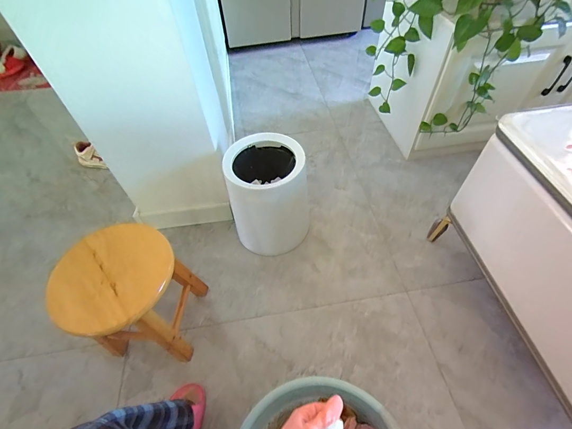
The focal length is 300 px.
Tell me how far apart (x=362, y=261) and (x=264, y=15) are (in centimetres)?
154.8

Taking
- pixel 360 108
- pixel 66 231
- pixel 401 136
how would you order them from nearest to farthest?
pixel 66 231, pixel 401 136, pixel 360 108

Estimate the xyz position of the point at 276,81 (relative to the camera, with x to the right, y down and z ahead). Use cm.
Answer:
(-5.2, -71.3, 160.4)

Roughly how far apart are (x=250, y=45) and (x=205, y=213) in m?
1.318

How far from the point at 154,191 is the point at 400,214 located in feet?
2.734

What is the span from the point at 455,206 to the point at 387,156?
473mm

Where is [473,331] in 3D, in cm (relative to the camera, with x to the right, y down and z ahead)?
(49.7, 30.9, 79.4)

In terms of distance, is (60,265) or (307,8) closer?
(60,265)

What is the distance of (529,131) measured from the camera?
0.582m

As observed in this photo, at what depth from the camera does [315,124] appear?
1.375 metres

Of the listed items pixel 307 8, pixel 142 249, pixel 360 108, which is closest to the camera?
pixel 142 249

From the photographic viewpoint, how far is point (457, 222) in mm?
793

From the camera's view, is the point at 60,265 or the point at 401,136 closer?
the point at 60,265

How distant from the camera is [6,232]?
1.076 metres

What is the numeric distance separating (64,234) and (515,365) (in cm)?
142.1

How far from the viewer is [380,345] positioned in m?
0.784

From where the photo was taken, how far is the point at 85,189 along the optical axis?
4.008ft

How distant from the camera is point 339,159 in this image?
1.229m

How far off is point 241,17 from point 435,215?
4.964 feet

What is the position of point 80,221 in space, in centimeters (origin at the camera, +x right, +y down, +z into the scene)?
(-74.6, 2.6, 108.6)

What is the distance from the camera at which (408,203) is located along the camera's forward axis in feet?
3.515

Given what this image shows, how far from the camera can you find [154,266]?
606mm

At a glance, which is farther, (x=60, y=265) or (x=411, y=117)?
(x=411, y=117)
